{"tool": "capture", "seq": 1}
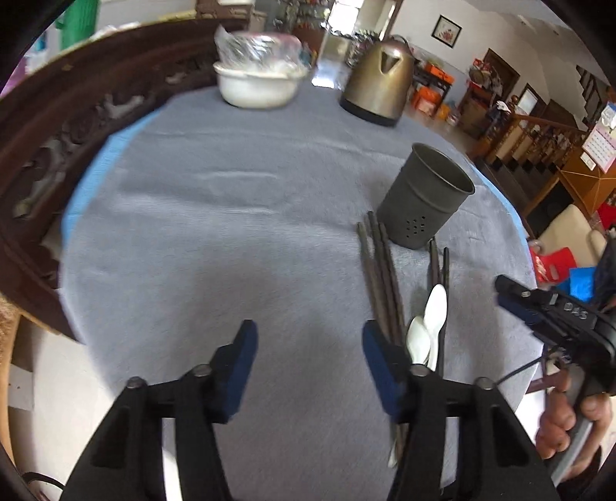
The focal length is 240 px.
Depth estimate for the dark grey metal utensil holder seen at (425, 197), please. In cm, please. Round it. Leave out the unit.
20
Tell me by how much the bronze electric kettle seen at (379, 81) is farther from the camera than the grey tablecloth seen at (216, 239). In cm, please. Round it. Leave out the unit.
16
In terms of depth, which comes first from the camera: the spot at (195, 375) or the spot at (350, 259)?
spot at (195, 375)
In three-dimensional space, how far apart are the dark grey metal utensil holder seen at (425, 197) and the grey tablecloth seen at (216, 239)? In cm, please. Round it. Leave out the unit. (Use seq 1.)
20
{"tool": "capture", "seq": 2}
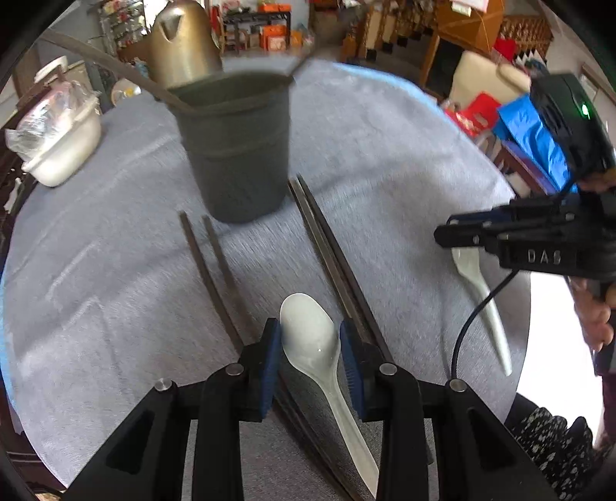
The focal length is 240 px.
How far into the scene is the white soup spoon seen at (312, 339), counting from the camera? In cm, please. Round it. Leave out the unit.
12
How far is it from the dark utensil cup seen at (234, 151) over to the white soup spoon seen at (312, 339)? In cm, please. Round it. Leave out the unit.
11
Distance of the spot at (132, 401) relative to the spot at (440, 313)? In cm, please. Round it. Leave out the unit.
24
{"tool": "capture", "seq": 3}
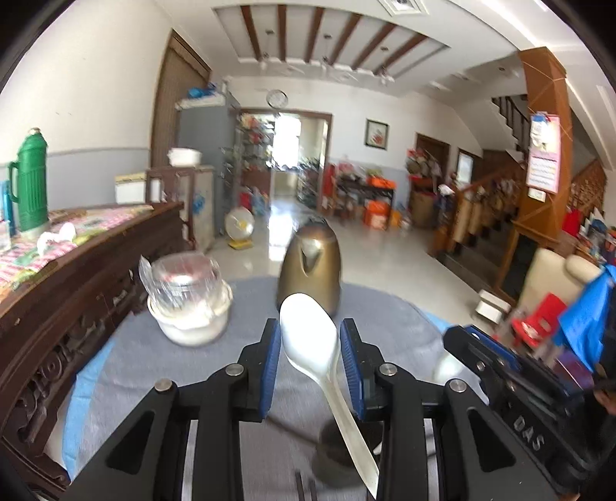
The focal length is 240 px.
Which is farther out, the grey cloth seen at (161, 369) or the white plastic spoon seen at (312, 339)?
grey cloth
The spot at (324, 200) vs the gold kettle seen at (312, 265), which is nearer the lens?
gold kettle seen at (312, 265)
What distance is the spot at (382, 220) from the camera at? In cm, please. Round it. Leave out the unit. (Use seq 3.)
378
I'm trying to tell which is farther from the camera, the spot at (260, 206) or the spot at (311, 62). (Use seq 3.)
spot at (260, 206)
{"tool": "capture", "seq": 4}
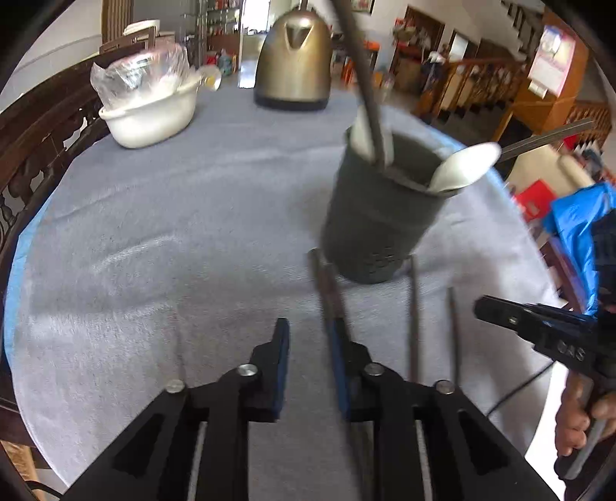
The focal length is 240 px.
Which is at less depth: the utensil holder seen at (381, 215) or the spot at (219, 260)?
utensil holder seen at (381, 215)
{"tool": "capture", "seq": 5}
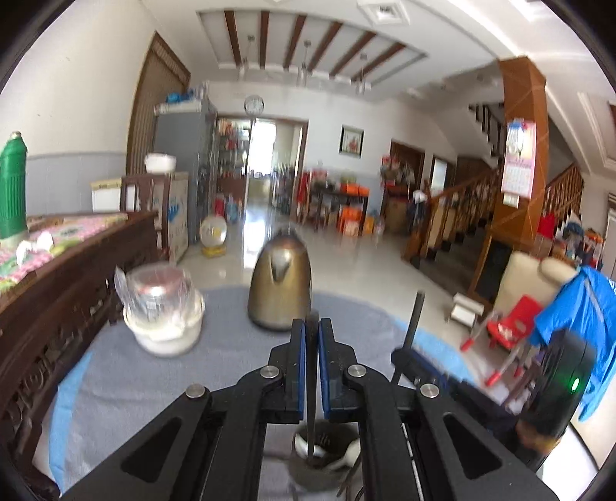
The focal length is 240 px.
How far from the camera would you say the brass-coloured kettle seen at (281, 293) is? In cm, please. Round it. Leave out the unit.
47
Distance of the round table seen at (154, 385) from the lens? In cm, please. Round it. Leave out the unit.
30
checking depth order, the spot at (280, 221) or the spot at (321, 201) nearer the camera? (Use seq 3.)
spot at (280, 221)
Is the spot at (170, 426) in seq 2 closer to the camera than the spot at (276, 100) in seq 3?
yes
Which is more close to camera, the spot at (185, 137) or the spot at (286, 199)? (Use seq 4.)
spot at (286, 199)
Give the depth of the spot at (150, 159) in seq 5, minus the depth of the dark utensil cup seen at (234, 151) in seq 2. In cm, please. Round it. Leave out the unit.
147
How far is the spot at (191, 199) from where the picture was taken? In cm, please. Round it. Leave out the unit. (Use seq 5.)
231
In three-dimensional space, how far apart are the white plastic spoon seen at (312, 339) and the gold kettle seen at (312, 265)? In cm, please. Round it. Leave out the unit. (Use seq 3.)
34
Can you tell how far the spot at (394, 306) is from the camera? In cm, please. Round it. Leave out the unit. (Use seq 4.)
16
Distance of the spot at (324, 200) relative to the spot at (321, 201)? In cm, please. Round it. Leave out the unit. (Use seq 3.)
7
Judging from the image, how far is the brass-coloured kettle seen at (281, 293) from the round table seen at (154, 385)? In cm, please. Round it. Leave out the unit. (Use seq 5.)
31
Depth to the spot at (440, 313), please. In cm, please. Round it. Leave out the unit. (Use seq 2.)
16
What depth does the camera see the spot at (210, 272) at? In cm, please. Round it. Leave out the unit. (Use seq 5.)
197
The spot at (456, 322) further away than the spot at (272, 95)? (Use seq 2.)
yes
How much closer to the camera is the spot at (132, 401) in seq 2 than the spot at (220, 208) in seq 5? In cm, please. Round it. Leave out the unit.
343
